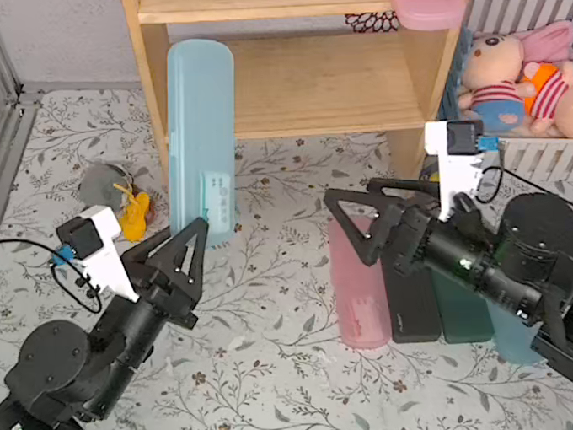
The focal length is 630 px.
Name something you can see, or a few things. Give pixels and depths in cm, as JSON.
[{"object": "dark grey pencil case", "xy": [413, 290], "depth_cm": 94.3}, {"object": "cartoon boy plush doll", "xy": [556, 100], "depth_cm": 105.4}, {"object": "pink rabbit plush doll", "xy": [495, 64], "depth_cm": 107.0}]
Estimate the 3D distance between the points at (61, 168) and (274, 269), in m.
0.43
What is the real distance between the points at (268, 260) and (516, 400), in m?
0.41
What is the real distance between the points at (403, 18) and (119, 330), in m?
0.44
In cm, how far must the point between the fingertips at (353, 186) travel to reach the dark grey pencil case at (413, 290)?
37.2
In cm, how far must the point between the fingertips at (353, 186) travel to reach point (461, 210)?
10.9
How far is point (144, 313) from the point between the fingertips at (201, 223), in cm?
11.1
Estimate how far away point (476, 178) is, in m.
0.57
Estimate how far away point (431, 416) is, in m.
0.85
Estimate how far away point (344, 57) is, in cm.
97.8
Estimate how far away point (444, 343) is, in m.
0.91
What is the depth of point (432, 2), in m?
0.71
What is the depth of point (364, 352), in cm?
89.9
